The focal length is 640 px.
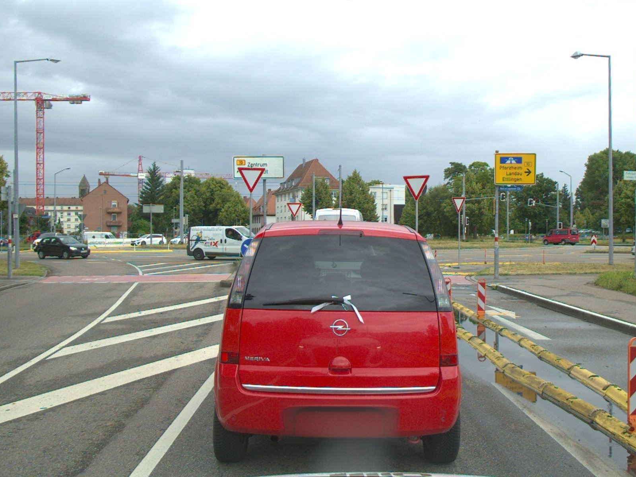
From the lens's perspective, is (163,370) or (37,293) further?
(37,293)

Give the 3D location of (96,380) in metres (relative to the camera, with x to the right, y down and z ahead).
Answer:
(-2.34, 1.43, 6.93)

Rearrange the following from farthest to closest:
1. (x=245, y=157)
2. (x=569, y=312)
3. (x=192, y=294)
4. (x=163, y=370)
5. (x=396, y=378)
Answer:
(x=245, y=157), (x=192, y=294), (x=569, y=312), (x=163, y=370), (x=396, y=378)

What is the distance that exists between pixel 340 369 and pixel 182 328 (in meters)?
7.32

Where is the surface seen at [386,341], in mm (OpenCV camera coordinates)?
(413, 597, 3881)

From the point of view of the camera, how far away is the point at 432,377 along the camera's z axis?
3903 millimetres

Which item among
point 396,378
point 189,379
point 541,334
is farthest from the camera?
point 541,334

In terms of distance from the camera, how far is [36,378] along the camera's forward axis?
23.8 ft

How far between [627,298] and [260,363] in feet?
42.1

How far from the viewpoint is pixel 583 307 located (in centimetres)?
1317

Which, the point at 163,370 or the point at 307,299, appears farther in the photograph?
the point at 163,370

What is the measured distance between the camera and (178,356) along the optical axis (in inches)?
321

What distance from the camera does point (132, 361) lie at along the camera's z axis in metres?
8.03

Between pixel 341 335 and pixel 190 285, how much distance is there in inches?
655

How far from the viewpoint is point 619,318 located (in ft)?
37.4

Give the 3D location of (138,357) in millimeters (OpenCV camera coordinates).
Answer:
(-2279, 1439, 8283)

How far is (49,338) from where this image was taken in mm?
10255

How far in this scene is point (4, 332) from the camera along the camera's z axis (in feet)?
36.5

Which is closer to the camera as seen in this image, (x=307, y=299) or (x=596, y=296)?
(x=307, y=299)

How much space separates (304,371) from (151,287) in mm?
16975

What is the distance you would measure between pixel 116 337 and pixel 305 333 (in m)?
7.00

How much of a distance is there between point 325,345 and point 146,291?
15.4 meters

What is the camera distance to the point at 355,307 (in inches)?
155
